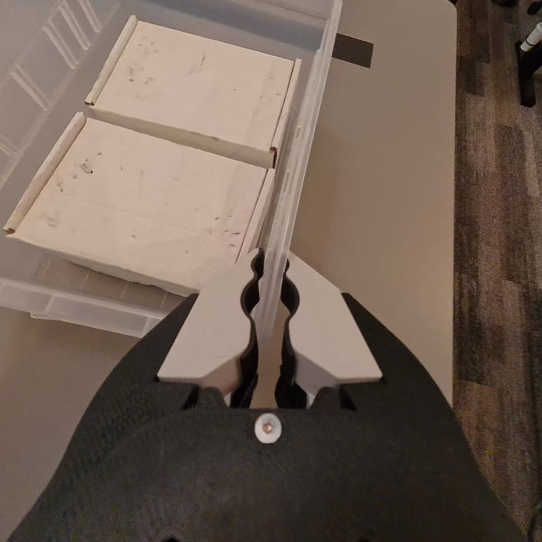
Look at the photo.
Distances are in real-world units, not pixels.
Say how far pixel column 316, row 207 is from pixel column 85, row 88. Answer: 11.1 inches.
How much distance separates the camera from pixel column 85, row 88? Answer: 9.7 inches.
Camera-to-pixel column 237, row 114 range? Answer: 7.1 inches.
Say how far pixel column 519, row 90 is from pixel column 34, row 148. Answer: 95.5 inches.
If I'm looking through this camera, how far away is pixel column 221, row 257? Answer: 5.9 inches.
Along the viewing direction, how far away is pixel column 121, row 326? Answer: 5.6 inches.
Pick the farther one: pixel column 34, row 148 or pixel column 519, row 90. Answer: Pixel column 519, row 90.
